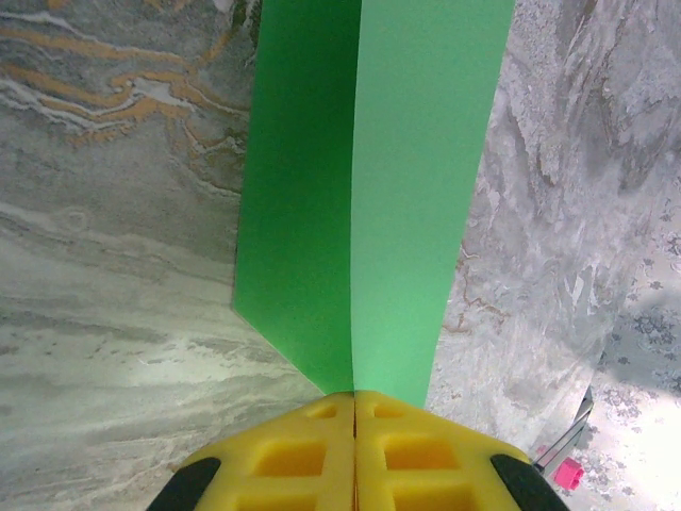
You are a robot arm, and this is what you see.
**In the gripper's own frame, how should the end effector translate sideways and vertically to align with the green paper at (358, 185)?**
Right by 0.1cm; up by 5.0cm.

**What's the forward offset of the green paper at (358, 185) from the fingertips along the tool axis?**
0.7cm.

